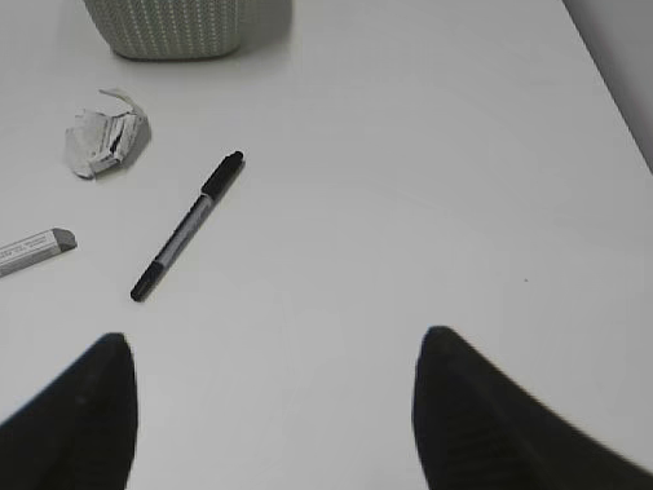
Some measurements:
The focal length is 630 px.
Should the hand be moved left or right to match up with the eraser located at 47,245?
Left.

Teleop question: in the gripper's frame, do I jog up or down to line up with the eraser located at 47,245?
For pointing at the eraser located at 47,245, the required vertical shift in the gripper's own frame is down.

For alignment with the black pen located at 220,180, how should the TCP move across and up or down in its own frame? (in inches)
It's 1.4 inches left and 2.7 inches down in the gripper's frame.

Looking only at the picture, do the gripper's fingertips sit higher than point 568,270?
No.

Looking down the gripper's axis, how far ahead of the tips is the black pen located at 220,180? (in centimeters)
About 32.5 centimeters, forward only.

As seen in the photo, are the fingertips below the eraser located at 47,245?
Yes.

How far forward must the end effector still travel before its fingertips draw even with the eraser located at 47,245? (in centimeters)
Close to 27.9 centimeters.

